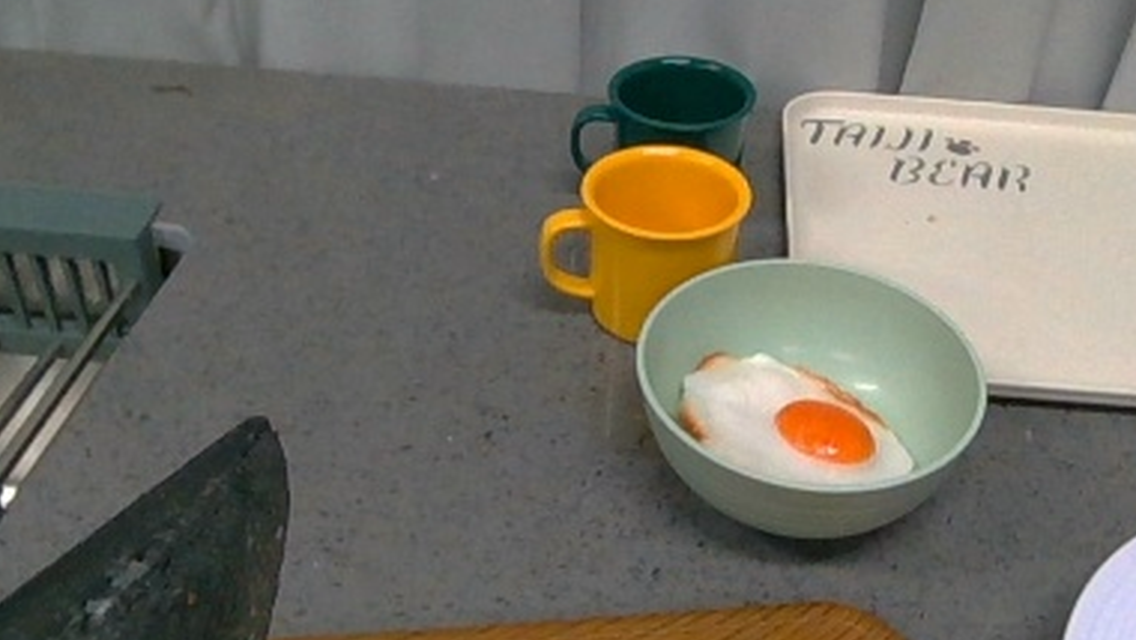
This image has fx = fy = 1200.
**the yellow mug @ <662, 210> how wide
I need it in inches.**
About 3.6 in, judging by the image.

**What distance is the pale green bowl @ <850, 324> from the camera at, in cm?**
The camera is 51.5 cm from the pale green bowl @ <850, 324>.

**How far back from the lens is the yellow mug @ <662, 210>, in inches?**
The yellow mug @ <662, 210> sits about 22.6 in away.

